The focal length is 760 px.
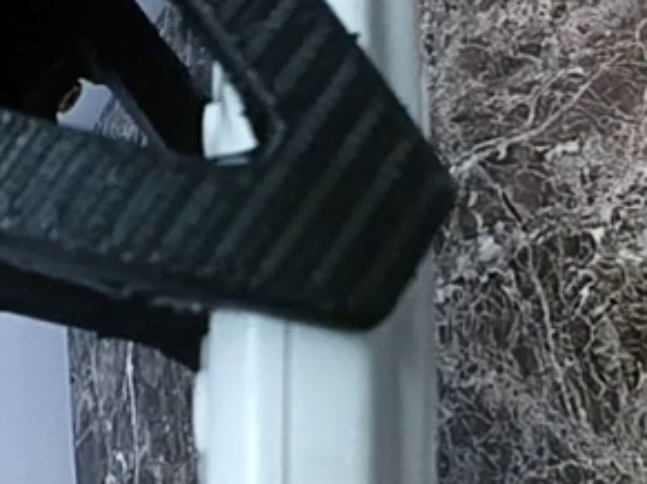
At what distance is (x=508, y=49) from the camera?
1.009 ft

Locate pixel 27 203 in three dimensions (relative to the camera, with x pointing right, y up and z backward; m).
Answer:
(-0.020, 0.003, -0.050)

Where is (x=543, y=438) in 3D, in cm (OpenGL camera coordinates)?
(7.8, -6.9, -25.5)

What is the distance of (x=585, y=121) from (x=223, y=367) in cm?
23.8

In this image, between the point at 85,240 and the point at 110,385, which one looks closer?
the point at 85,240

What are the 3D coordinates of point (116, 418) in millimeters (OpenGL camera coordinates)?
(-158, -135, -558)

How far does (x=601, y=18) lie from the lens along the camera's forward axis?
26.9 centimetres

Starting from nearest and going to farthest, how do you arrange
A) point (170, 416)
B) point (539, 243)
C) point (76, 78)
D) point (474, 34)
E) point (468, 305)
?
point (76, 78)
point (539, 243)
point (468, 305)
point (474, 34)
point (170, 416)

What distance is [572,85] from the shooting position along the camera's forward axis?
0.277 m

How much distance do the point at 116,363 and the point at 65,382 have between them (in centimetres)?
15.3

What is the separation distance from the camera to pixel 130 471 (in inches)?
20.48

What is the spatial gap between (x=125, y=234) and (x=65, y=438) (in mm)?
677

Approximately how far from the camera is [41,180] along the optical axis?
0.050m

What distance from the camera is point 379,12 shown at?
0.074 m

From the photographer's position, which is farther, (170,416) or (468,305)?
(170,416)

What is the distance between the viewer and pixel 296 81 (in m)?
0.057

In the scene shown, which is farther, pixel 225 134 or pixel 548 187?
pixel 548 187

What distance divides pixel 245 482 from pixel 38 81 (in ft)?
0.274

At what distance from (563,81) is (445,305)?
10.2 centimetres

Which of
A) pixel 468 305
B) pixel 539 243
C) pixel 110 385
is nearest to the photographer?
pixel 539 243

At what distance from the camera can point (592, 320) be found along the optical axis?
0.250 metres

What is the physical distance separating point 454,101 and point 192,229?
0.291 m

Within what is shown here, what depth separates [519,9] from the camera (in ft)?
1.003
